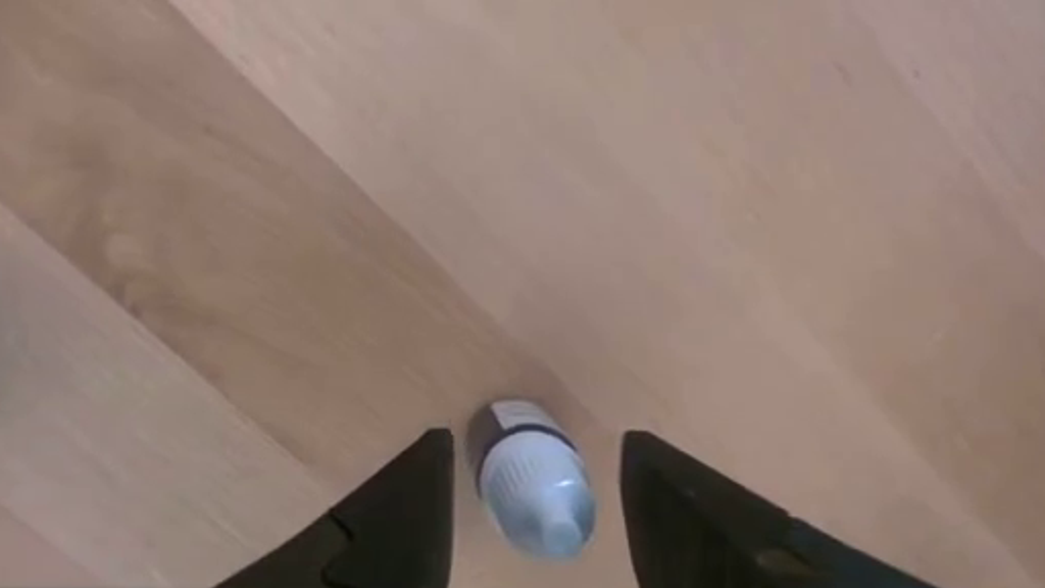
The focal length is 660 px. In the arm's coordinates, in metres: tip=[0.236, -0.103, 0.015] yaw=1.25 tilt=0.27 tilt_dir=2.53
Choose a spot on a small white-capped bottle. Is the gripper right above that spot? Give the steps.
Small white-capped bottle: at (531, 480)
Where the gripper would land: (542, 468)
Gap right in the image ≈ -0.002 m
Gap up in the image ≈ -0.002 m
Image right, in the arm's axes = (cos(yaw), sin(yaw)) = (cos(1.25), sin(1.25)) = (0.315, 0.949)
Image up, in the arm's axes = (-sin(yaw), cos(yaw)) = (-0.949, 0.315)
Move = gap right × image right + gap up × image up = -0.002 × (0.315, 0.949) + (-0.002) × (-0.949, 0.315) = (0.001, -0.003) m
Goal = tip + move = (0.236, -0.103) + (0.001, -0.003) = (0.237, -0.106) m
Length of the move = √(0.001² + (-0.003)²) = 0.003 m
Lined up (within 0.02 m)? 0.003 < 0.02, so yes
